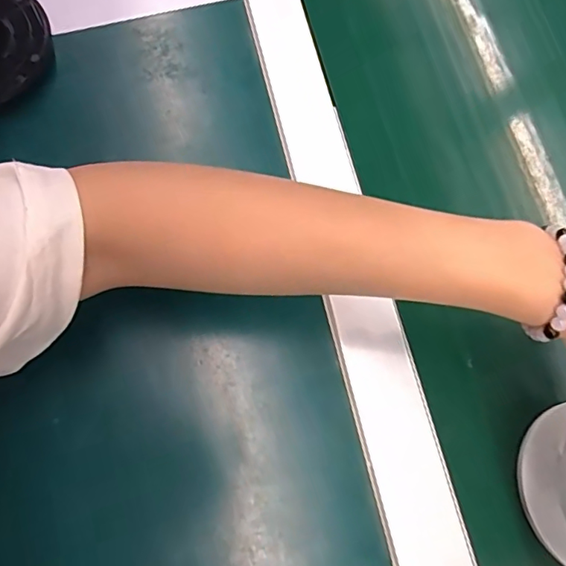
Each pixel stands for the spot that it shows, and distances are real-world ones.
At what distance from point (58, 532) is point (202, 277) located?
20.3 cm

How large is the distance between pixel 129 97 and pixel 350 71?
0.155m

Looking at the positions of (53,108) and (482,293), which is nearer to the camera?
(482,293)

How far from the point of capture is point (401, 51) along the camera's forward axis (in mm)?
376

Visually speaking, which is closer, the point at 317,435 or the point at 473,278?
the point at 473,278

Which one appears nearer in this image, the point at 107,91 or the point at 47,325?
the point at 47,325

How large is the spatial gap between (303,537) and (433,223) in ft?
0.572

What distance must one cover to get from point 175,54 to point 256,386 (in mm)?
231

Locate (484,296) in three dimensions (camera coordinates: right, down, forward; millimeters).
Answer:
(82, 5, 229)

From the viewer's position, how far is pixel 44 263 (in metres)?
0.198

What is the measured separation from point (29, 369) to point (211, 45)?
9.70 inches

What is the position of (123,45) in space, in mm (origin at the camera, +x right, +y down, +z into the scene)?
(-111, -166, 351)

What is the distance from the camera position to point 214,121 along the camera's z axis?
0.351 m

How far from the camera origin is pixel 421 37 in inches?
14.94

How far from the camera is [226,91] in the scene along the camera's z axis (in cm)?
35.5

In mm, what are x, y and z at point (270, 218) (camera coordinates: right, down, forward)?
(-6, -28, 223)

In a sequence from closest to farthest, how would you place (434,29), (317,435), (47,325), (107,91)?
(47,325) → (317,435) → (107,91) → (434,29)

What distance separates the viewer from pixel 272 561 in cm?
28.0

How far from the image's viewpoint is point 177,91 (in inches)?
13.64

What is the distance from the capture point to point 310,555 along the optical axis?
11.21 inches

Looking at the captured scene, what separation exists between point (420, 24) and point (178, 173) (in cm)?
24.5

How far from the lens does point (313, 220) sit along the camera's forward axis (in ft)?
0.741

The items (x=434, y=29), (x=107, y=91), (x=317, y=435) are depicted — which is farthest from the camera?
(x=434, y=29)
